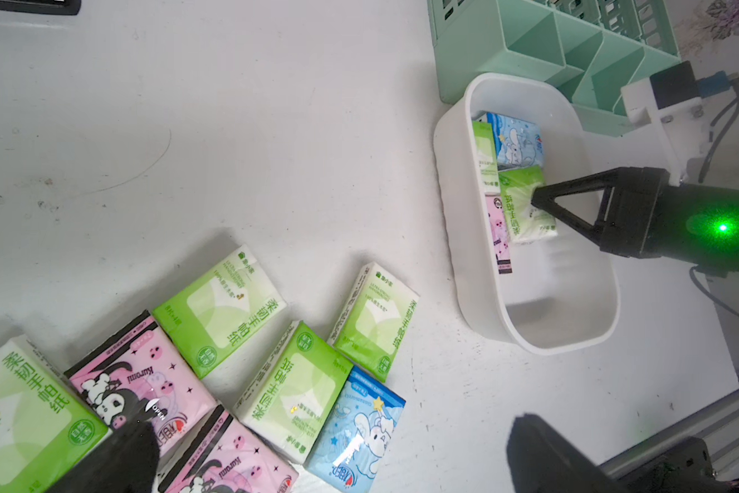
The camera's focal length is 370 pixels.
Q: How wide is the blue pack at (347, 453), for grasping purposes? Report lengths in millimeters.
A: approximately 51 millimeters
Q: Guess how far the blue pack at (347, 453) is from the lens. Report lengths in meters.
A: approximately 0.267 meters
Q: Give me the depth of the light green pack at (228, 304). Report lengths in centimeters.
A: approximately 25.6 centimeters
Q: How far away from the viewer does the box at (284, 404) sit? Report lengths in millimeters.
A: approximately 256 millimeters
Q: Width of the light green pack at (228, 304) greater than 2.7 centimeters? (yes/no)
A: yes
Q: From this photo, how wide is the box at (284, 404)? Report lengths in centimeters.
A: approximately 5.5 centimeters
